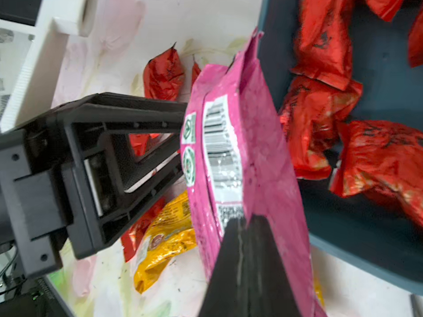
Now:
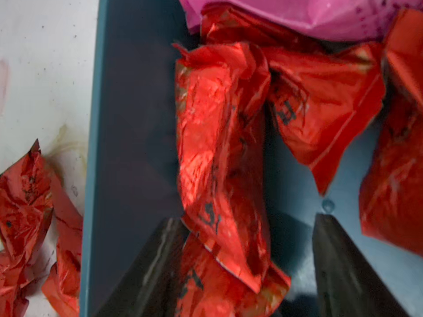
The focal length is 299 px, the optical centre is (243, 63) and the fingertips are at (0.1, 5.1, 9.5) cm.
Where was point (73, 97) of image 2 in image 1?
[201, 20]
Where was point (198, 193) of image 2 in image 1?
[314, 35]
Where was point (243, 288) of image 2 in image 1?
[335, 89]
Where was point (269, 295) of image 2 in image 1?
[349, 96]
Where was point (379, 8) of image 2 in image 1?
out of view
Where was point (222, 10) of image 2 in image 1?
out of view
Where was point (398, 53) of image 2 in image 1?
out of view
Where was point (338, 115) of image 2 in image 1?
out of view
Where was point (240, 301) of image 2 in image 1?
[334, 93]
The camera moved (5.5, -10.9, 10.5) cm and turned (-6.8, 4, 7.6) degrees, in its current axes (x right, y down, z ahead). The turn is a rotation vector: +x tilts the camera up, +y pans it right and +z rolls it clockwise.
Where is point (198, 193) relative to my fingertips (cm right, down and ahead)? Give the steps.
Match in image 1: (314, 35)
Lens distortion: small
Corrected for the turn = (314, 35) rotated by (6.8, -4, -7.6) degrees = (287, -9)
Parallax in y = -9 - 193 = -202 px
Pixels from centre = -9 - 63 = -72 px
Depth = (focal length * move down - pixels from centre * move ahead) / parallax = (299 * (-10.9) - (-72) * 10.5) / (-202) = (-3259.1 - (-756)) / (-202) = -2503.1 / (-202) = 12.4 cm
Right of the camera: about -1.8 cm
Down from the camera: about 5.0 cm
From the fingertips = (right, down, depth) - fingertips = (-1.8, 5.0, 12.4) - (0.1, 5.1, 9.5) = (-1.9, -0.1, 2.9) cm
Would closing now pinch that exact spot? no
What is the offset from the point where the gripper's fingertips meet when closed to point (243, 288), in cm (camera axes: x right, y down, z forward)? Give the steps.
Match in image 1: (335, 89)
Lens distortion: small
Corrected for the turn = (335, 89) rotated by (6.8, -4, -7.6) degrees = (313, 43)
Parallax in y = 43 - 288 = -245 px
Pixels from centre = 43 - 63 = -20 px
Depth = (focal length * move down - pixels from centre * move ahead) / parallax = (299 * (-10.9) - (-20) * 10.5) / (-245) = (-3259.1 - (-210)) / (-245) = -3049.1 / (-245) = 12.4 cm
Right of the camera: about 0.0 cm
Down from the camera: about 8.7 cm
From the fingertips = (right, down, depth) - fingertips = (0.0, 8.7, 12.4) - (0.1, 5.1, 9.5) = (-0.1, 3.6, 2.9) cm
Would closing now pinch that exact spot? no
